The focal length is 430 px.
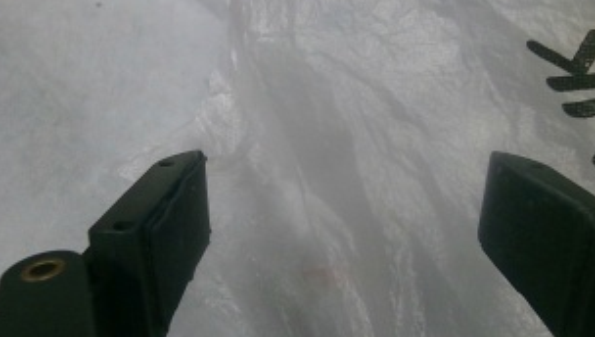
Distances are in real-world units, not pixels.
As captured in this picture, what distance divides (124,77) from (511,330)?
0.148 m

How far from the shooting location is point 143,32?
0.170 m

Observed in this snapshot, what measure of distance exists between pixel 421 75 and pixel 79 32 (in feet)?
0.443

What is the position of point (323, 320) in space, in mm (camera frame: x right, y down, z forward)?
(7, 39, 109)

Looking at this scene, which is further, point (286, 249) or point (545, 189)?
point (286, 249)

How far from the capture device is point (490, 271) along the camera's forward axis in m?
0.109

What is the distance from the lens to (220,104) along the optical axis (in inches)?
5.83

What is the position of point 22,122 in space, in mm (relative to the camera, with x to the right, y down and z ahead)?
(-96, -16, 151)

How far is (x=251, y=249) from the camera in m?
0.121

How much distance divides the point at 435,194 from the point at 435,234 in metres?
0.011

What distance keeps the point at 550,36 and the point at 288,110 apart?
0.093 metres

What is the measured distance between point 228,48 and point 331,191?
0.239ft

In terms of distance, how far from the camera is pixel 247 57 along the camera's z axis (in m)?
0.157

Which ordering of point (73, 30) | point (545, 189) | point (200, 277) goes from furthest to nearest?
point (73, 30) > point (200, 277) > point (545, 189)

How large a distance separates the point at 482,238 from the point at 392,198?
0.026 meters

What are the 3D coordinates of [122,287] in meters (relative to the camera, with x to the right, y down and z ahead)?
(-0.027, 0.018, 0.067)

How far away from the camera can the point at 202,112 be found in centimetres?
14.7

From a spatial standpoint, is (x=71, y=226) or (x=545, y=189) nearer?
(x=545, y=189)

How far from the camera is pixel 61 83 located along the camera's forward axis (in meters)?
0.159

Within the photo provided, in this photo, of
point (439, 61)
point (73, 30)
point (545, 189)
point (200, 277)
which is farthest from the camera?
point (73, 30)

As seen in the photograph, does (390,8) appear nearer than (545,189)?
No

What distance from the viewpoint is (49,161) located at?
142mm

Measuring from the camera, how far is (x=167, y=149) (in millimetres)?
140
